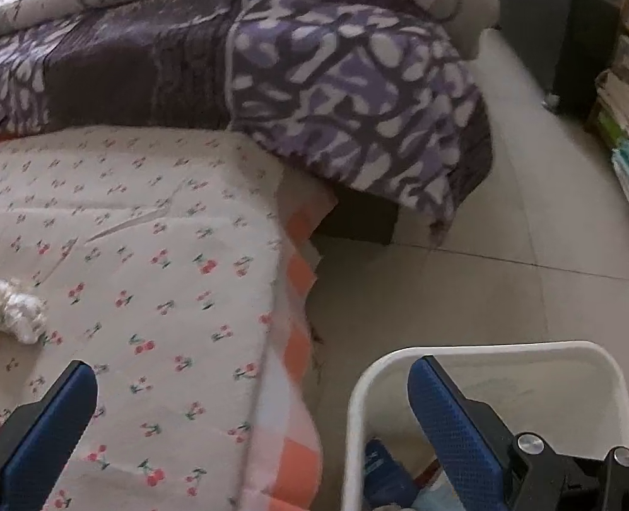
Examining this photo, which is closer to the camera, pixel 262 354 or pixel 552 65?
pixel 262 354

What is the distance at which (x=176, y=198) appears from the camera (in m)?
0.32

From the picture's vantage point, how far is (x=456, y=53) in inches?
15.56

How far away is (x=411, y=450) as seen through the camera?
1.313 ft

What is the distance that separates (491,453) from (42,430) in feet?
0.33

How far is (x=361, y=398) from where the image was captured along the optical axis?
0.22 meters

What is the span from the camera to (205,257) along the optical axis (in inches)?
11.09

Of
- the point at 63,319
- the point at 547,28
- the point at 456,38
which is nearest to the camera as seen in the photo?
the point at 63,319

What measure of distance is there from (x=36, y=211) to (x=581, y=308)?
2.619 ft

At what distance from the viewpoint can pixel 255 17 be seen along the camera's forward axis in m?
0.38

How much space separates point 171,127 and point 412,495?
0.49 m

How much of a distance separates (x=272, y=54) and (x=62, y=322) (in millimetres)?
321

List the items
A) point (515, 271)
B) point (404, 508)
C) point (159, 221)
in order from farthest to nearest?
point (515, 271), point (404, 508), point (159, 221)

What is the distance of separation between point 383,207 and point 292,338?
12.78 inches

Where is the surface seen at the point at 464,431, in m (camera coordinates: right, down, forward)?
(0.036, 0.040, 0.080)

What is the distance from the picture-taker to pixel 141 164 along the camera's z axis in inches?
13.65

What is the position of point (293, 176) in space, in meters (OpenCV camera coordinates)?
(-0.024, -0.092, 0.446)

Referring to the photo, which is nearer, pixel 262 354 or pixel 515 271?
pixel 262 354

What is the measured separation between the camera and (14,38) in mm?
465

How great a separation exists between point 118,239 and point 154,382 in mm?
130

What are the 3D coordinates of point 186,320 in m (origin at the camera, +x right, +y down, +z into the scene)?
(-0.086, 0.044, 0.250)

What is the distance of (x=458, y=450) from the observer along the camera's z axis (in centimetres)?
8.0

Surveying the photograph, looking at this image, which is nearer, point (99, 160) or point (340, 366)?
point (99, 160)
